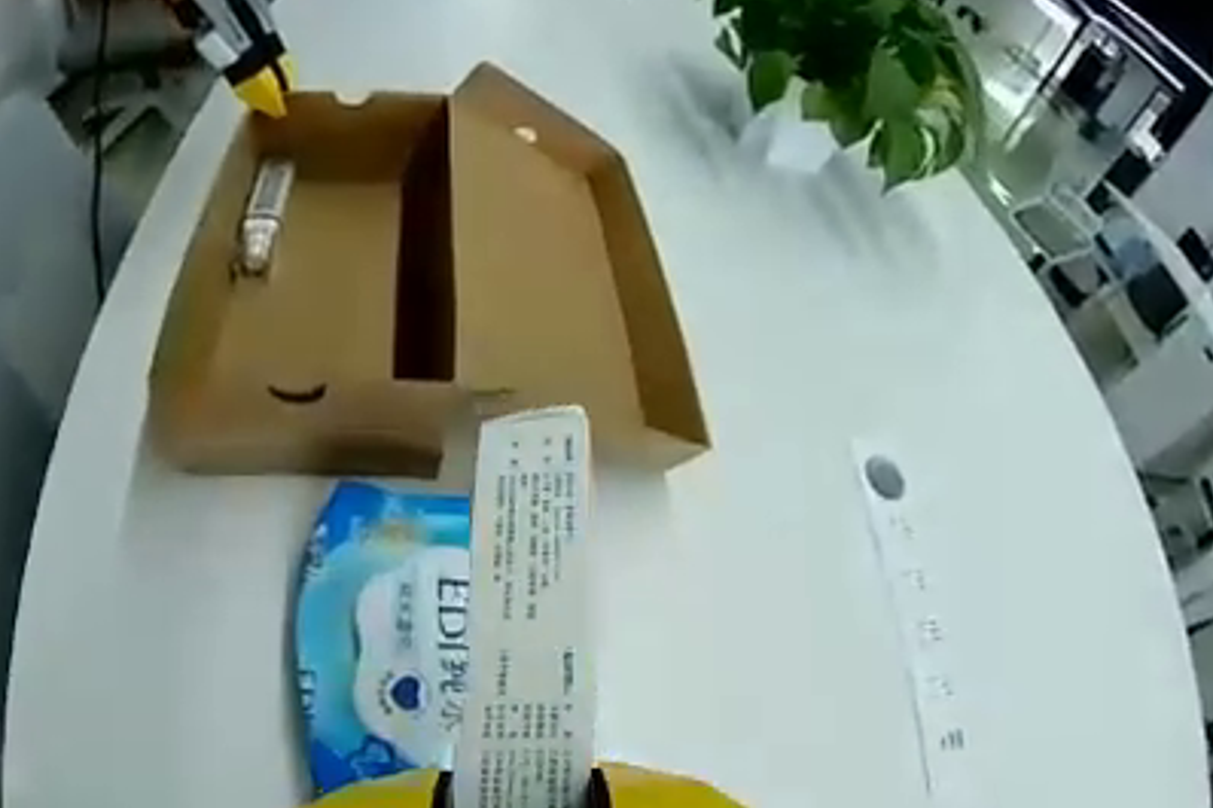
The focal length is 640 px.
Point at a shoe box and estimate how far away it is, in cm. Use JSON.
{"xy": [385, 275], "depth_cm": 43.9}
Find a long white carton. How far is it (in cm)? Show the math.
Pixel: (528, 657)
Opposite edges: (468, 663), (596, 667)
Apparent span = sqrt((596 - 468)^2 + (667 - 663)^2) = 128 px
Real span ≈ 2.5 cm
Distance = focal length * real span / apparent span = 640 * 2.5 / 128 = 12.5 cm
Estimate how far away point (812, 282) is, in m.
0.554
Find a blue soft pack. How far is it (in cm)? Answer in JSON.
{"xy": [385, 635], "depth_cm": 28.3}
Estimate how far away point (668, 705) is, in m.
0.337
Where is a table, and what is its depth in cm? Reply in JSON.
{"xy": [882, 687], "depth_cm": 36.6}
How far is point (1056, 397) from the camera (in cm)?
59.4
